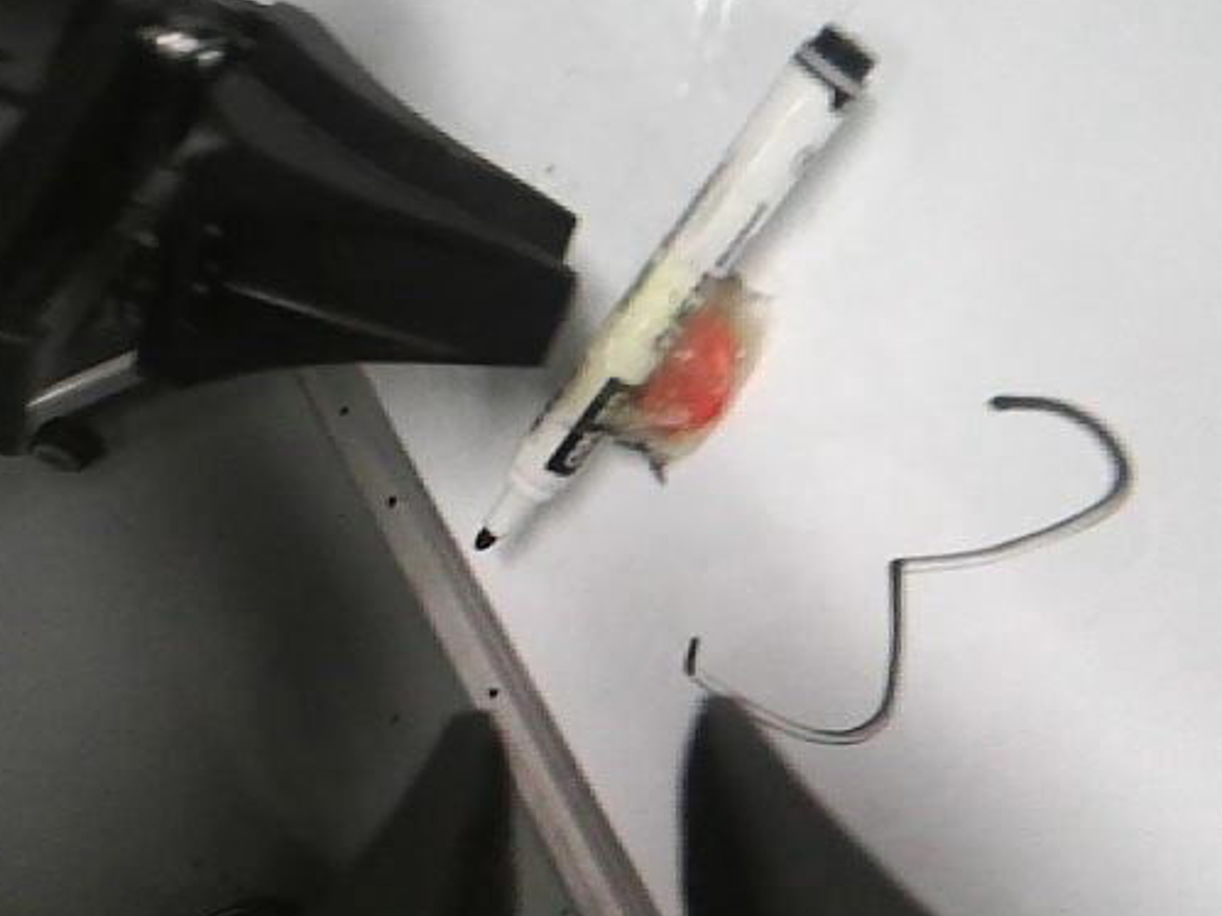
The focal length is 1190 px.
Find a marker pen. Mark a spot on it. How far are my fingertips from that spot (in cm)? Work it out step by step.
Where the fingertips would meet: at (606, 794), depth ~ 11.7 cm
Marker pen: at (821, 79), depth ~ 23.8 cm
Ahead = object depth - fingertip depth = 23.8 - 11.7 = 12.1 cm
Right of the fingertips ~ 4.3 cm
Down from the fingertips ~ -10.9 cm
Straight-line distance = sqrt(ahead**2 + right**2 + down**2) = sqrt(12.1**2 + 4.3**2 + (-10.9)**2) = 16.8 cm
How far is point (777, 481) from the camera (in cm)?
26.8
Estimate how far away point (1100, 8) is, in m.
0.229
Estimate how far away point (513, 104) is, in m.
0.321
